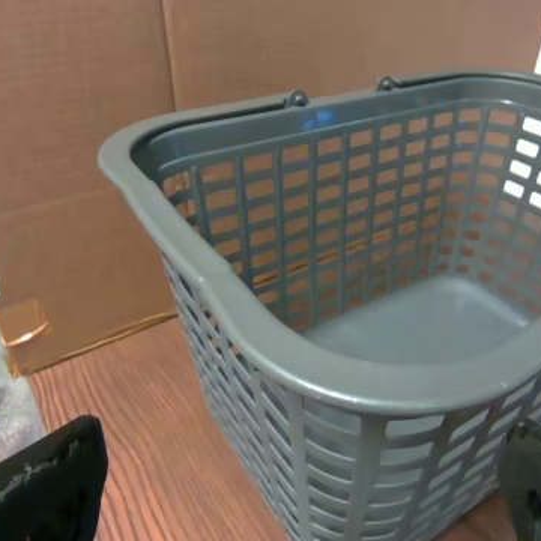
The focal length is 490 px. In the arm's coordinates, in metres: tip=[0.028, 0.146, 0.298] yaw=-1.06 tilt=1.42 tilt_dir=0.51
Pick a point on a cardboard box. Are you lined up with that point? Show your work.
Cardboard box: at (36, 74)
Where the gripper would land if it went straight down: below the image
Gap right in the image: about -0.210 m
Gap up in the image: about 0.346 m
Image right, in the arm's axes = (cos(yaw), sin(yaw)) = (cos(-1.06), sin(-1.06)) = (0.489, -0.872)
Image up, in the arm's axes = (-sin(yaw), cos(yaw)) = (0.872, 0.489)
Move = gap right * image right + gap up * image up = -0.210 * (0.489, -0.872) + 0.346 * (0.872, 0.489) = (0.199, 0.352) m
Goal = tip + move = (0.028, 0.146) + (0.199, 0.352) = (0.227, 0.498) m
Length of the move = sqrt(0.199^2 + 0.352^2) = 0.404 m
Lined up (within 0.02 m)? 0.404 >= 0.02, so no
